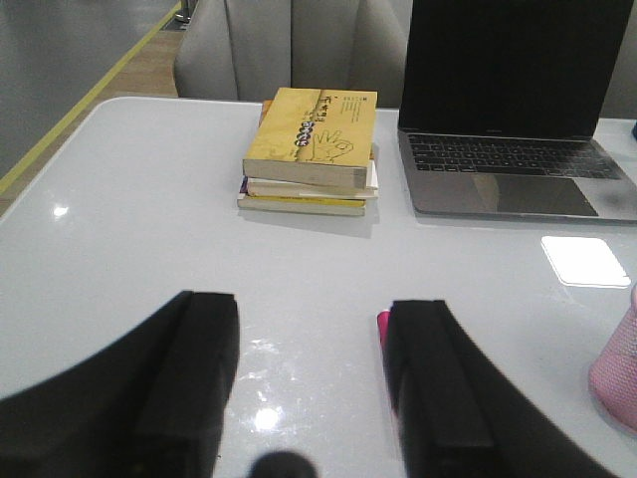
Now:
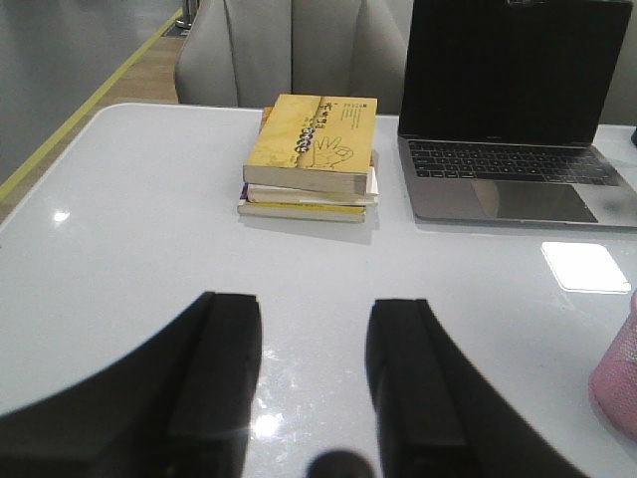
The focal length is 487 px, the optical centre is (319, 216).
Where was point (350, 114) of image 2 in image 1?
[350, 107]
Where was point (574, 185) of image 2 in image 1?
[575, 179]
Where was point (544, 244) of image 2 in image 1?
[544, 238]
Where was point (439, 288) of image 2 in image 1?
[440, 282]
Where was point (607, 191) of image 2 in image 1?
[608, 185]
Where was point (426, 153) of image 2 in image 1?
[426, 147]
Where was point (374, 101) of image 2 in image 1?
[374, 94]
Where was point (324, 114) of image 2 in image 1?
[324, 107]
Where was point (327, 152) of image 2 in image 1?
[327, 146]
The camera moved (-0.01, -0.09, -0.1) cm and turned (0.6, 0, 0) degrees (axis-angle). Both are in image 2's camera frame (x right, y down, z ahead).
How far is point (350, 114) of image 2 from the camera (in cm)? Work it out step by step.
Match in image 1: (350, 107)
Lens distortion: small
Corrected for the turn = (350, 107) rotated by (-0.6, 0, 0) degrees = (350, 112)
Disparity in y = 112 - 114 = -2 px, too small to triangulate
Depth ≈ 67.2 cm
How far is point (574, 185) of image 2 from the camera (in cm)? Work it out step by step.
Match in image 1: (575, 179)
Lens distortion: small
Corrected for the turn = (575, 179) rotated by (-0.6, 0, 0) degrees = (575, 184)
Disparity in x = 575 - 574 = 1 px, too small to triangulate
Depth ≈ 65.9 cm
